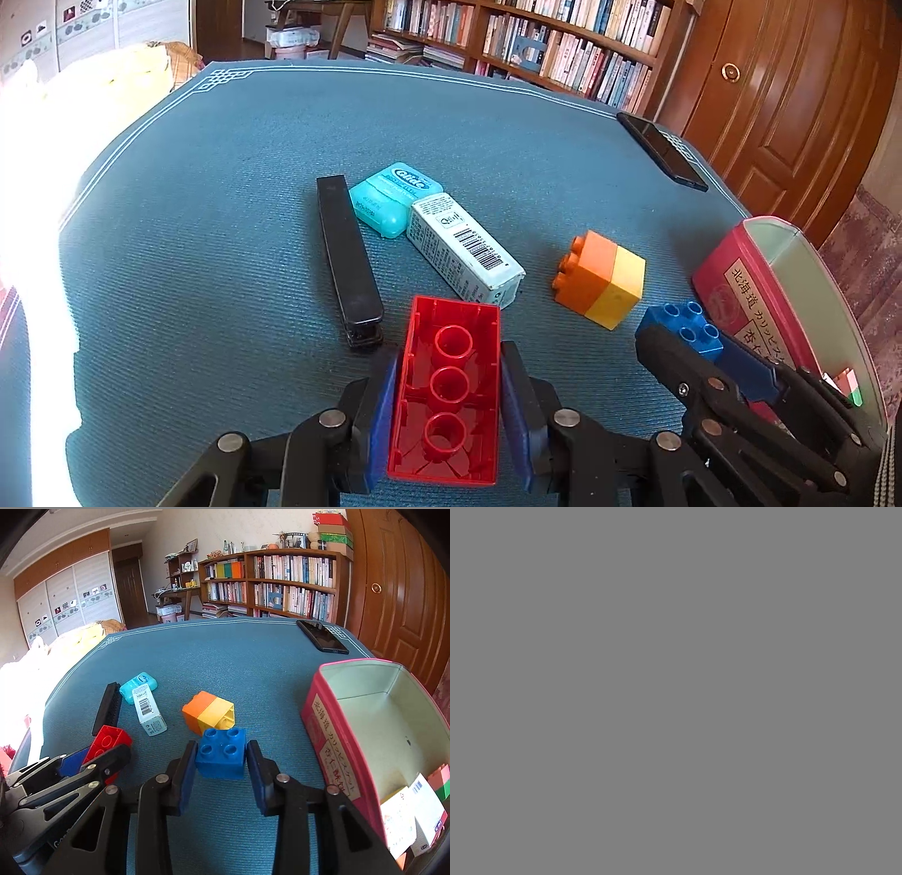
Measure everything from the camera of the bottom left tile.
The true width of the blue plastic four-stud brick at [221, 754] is 1 inch.
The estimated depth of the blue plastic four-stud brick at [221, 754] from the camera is 4 inches.
